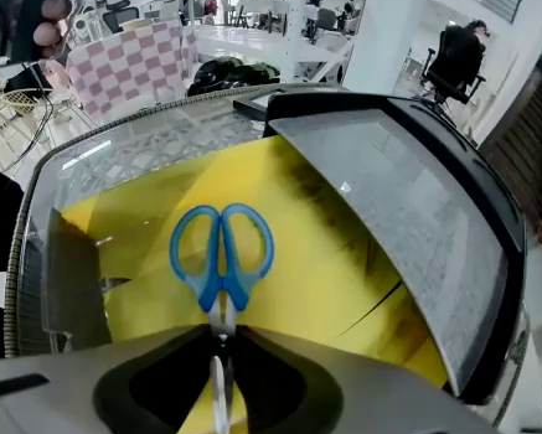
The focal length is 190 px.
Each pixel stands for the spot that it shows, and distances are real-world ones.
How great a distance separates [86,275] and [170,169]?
94mm

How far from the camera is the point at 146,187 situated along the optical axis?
0.106 m

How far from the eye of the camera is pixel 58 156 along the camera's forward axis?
0.166m

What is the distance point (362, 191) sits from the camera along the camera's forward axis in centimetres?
10.4

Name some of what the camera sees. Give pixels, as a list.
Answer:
- scissors [221, 249]

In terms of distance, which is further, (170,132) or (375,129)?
(170,132)

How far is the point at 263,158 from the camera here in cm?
14.1

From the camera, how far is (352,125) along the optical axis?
5.72 inches

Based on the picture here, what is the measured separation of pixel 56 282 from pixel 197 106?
299mm

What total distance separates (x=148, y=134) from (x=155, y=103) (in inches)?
70.01

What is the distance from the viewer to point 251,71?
1.125 meters

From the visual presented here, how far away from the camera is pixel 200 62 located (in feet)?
6.070

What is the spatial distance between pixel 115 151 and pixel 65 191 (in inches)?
3.46

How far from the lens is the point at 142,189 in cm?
10.5

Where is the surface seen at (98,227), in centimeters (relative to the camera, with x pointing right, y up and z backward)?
(-12.4, -0.5, -10.0)

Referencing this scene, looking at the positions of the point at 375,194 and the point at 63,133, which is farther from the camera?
the point at 63,133

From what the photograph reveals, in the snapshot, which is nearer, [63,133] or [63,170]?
[63,170]

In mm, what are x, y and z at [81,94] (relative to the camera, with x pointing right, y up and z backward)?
(-909, 675, -559)
